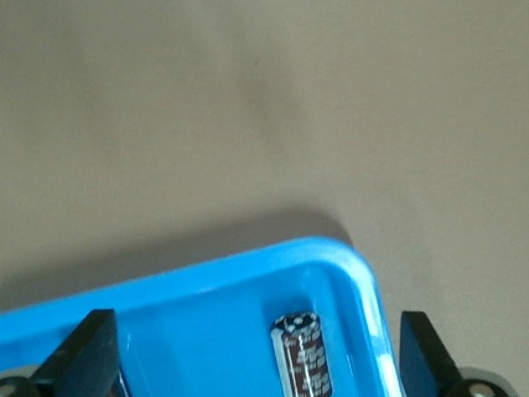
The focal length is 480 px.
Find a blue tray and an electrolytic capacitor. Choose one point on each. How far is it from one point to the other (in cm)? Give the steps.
Blue tray: pixel (198, 361), depth ≈ 29.5 cm
Electrolytic capacitor: pixel (297, 335), depth ≈ 26.7 cm
Difference in the image plane ≈ 6.6 cm
Depth difference = 29.5 − 26.7 = 2.8 cm
Total distance = √(difference in the image plane² + depth difference²) = √(6.6² + 2.8²) = 7.2 cm
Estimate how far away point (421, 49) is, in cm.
28.8
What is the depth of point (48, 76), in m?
0.278
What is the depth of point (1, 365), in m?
0.288
